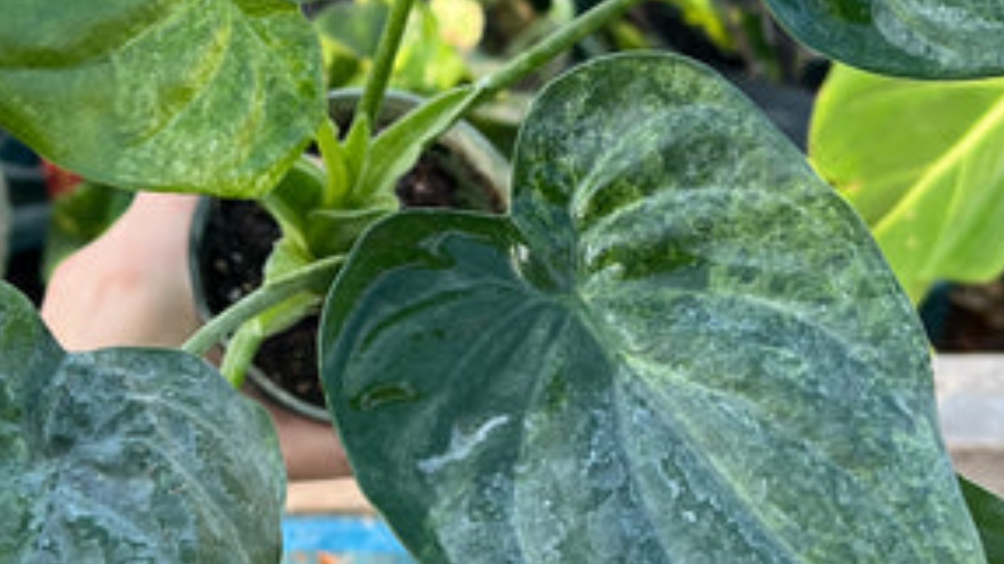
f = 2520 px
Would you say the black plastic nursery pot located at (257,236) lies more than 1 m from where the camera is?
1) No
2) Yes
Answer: 1
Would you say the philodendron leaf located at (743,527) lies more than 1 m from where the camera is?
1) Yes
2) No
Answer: 2
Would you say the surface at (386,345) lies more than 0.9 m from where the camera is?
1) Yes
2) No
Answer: 2
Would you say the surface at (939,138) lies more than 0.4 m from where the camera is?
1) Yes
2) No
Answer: 1
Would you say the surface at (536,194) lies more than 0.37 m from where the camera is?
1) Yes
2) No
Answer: 1
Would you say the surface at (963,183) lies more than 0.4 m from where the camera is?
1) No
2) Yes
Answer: 2
